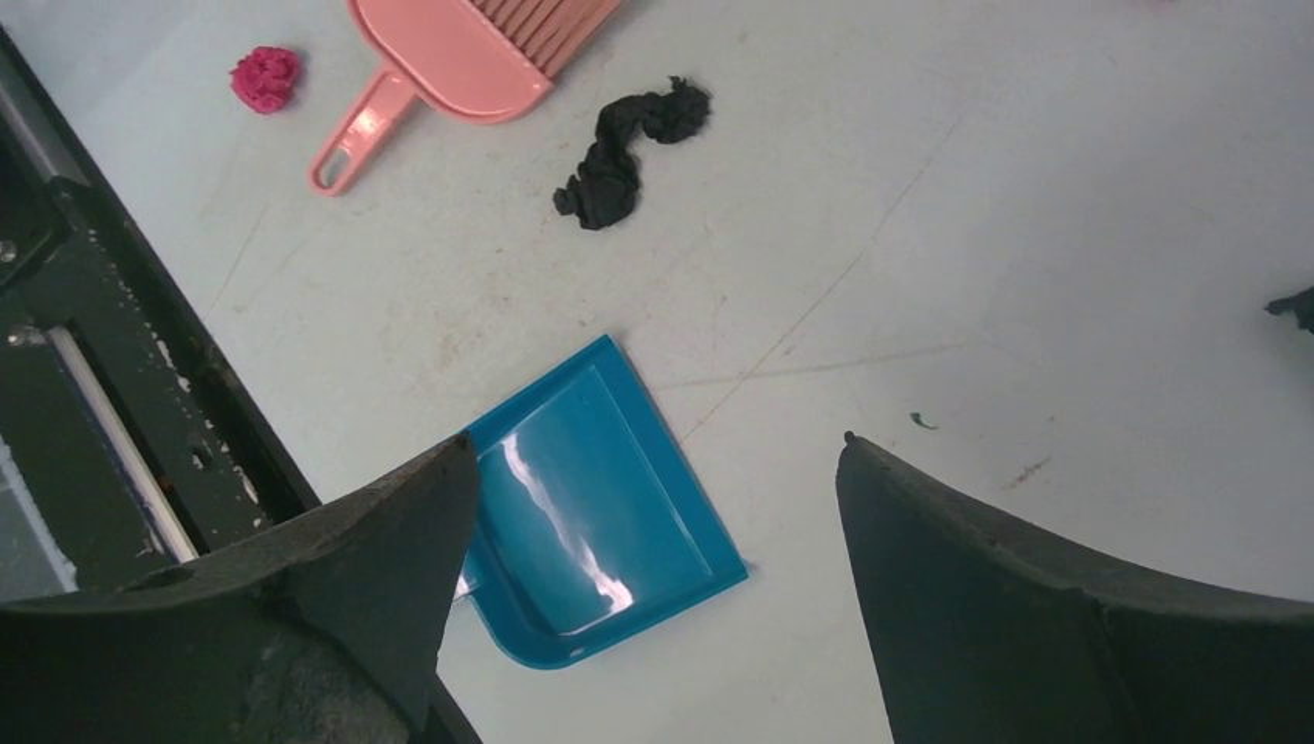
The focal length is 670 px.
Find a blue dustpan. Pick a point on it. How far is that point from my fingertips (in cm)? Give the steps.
Where the fingertips would meet: at (655, 448), depth ≈ 14.9 cm
Blue dustpan: at (597, 520), depth ≈ 31.3 cm
Forward = object depth − fingertip depth = 31.3 − 14.9 = 16.4 cm
Right of the fingertips ≈ -2.9 cm
Down from the fingertips ≈ 5.2 cm
Total distance = √(forward² + right² + down²) = √(16.4² + (-2.9)² + 5.2²) = 17.4 cm
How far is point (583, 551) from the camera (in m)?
0.31
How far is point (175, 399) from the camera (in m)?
0.38
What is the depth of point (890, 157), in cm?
30.4
